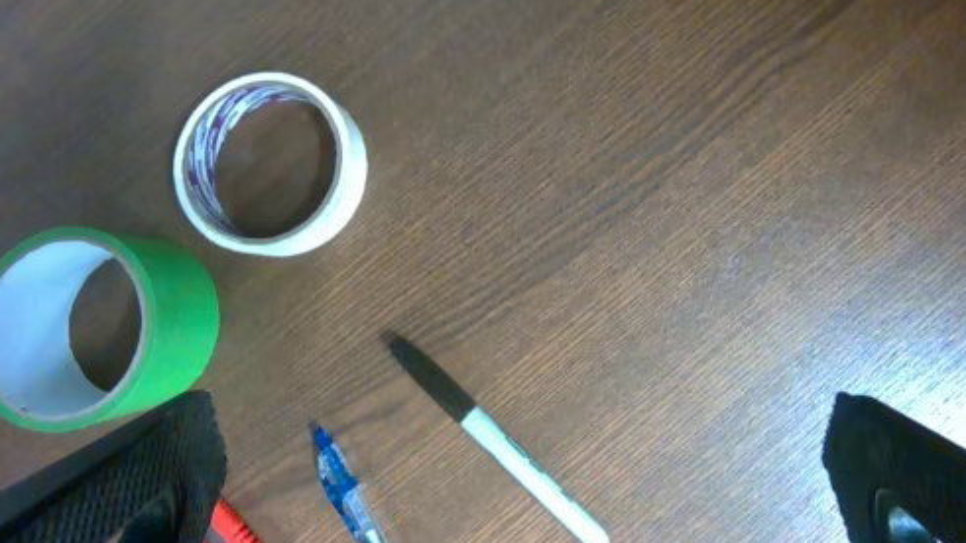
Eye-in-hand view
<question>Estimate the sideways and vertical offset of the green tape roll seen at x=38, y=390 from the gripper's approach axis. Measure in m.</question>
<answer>left by 0.228 meters and down by 0.134 meters</answer>
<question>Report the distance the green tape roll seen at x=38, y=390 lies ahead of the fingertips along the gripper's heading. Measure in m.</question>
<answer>about 0.154 meters</answer>
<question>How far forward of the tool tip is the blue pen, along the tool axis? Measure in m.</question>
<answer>about 0.143 meters</answer>
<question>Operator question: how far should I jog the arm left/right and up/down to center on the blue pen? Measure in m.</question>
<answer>left by 0.090 meters and down by 0.180 meters</answer>
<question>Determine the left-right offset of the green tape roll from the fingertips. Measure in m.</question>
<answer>left by 0.228 meters</answer>
